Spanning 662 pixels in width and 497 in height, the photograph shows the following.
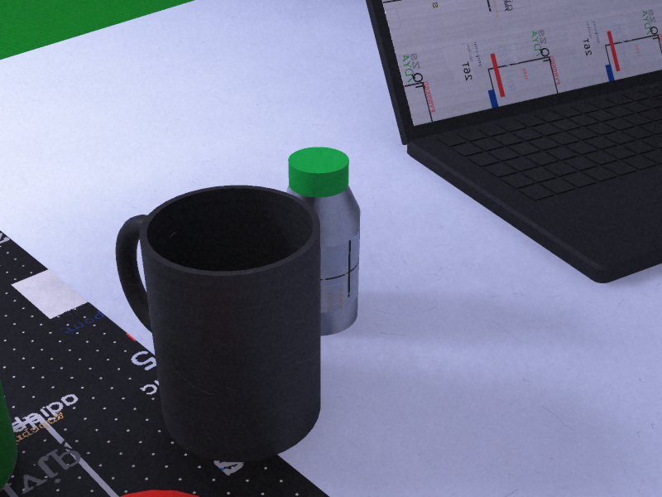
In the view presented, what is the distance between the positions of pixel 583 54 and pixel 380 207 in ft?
0.864

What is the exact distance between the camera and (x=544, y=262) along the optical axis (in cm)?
50.7

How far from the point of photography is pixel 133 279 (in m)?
0.402

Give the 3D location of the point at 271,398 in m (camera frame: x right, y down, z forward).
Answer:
(-0.025, 0.062, 0.351)

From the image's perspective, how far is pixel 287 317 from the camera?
33.5cm

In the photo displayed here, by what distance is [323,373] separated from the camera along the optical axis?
1.371ft

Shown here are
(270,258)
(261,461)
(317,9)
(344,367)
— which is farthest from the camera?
(317,9)

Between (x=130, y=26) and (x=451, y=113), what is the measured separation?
42.7 centimetres

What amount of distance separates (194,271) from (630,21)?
1.817 ft

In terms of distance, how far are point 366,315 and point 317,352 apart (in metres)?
0.096

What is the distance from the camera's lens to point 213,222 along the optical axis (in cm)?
38.1

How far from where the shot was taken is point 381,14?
24.59 inches

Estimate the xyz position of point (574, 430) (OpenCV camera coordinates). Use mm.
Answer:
(112, 83, 384)

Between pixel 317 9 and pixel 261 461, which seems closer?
pixel 261 461

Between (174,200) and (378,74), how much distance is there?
45.5 cm

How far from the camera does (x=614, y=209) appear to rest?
53.9 cm

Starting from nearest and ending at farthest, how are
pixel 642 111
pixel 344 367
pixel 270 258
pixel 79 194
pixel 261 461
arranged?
pixel 261 461
pixel 270 258
pixel 344 367
pixel 79 194
pixel 642 111

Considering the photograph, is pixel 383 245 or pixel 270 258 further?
pixel 383 245

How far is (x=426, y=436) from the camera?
381 mm

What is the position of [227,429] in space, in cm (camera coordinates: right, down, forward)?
(-4.4, 7.6, 35.5)

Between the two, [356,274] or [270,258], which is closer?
[270,258]

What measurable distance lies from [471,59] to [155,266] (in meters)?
0.405

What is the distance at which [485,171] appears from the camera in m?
0.585
